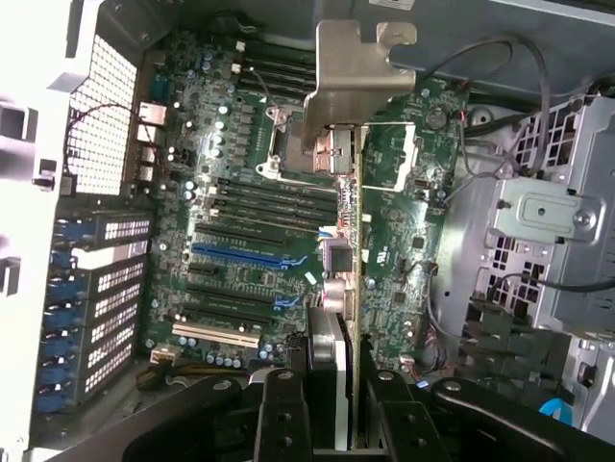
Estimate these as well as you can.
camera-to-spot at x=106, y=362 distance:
0.32 m
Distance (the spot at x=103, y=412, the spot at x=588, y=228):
0.41 m
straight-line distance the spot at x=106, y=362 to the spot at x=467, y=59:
0.40 m
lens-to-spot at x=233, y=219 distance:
0.38 m
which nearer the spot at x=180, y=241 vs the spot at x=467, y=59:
the spot at x=467, y=59
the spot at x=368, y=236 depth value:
0.38 m
